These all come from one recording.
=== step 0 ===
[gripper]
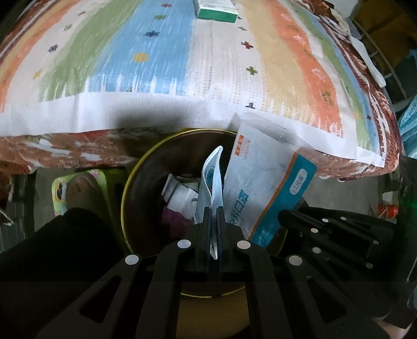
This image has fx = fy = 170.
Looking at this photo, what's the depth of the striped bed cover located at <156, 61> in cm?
16.2 centimeters
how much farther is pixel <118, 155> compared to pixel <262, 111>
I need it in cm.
9.5 centimeters
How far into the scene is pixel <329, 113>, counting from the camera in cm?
24.3 centimeters
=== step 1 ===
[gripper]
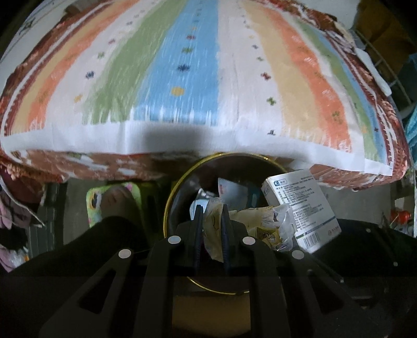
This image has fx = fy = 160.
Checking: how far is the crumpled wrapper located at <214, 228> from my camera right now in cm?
11.8 centimeters
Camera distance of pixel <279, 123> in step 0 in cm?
21.8 centimeters
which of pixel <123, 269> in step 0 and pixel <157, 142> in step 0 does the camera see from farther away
Pixel <157, 142> in step 0
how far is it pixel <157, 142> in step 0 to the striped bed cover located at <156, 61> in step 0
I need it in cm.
11.5 centimeters
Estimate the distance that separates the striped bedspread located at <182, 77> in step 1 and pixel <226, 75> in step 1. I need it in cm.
7.2 centimeters
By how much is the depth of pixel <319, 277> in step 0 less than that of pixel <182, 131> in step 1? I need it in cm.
16.7 centimeters
